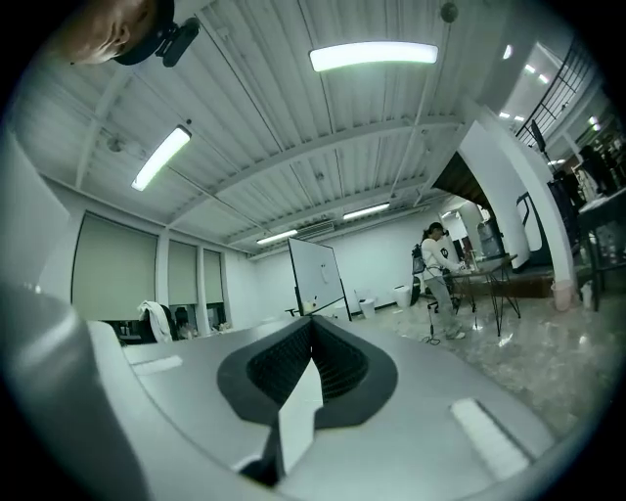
* **pixel of the whiteboard:** <316, 274>
* **estimated depth of the spot at pixel <452, 233> (m):** 4.34
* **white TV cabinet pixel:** Not visible.
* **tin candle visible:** N.
